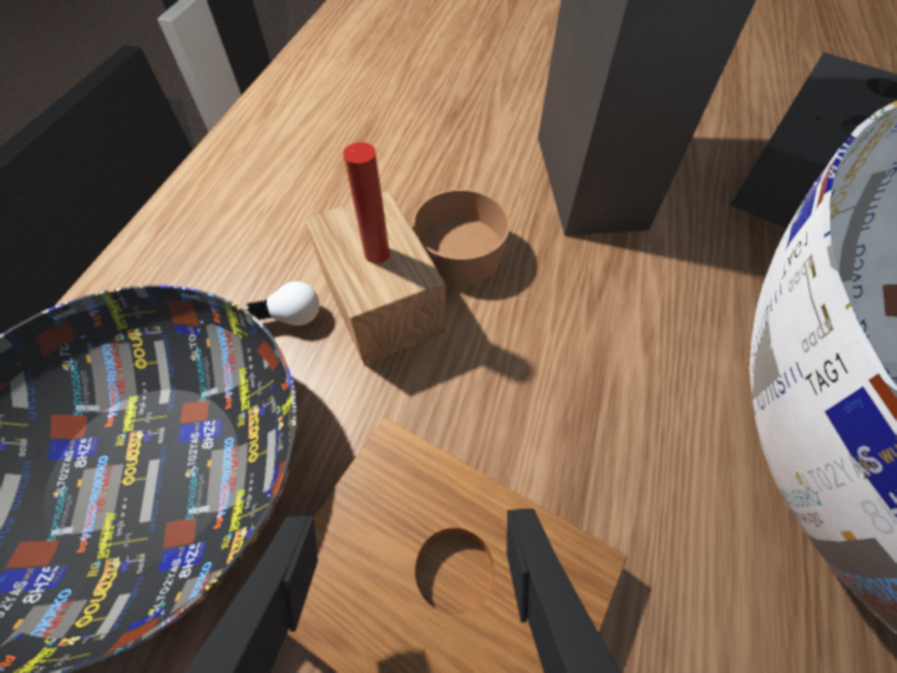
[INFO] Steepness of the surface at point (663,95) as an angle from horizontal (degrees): 90°
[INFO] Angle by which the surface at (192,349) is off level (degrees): 39°
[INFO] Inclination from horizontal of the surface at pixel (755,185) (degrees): 90°
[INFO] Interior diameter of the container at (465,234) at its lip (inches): 2in
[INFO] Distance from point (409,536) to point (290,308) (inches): 5in
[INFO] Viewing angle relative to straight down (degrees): 33°
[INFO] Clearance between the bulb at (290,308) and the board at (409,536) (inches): 3in
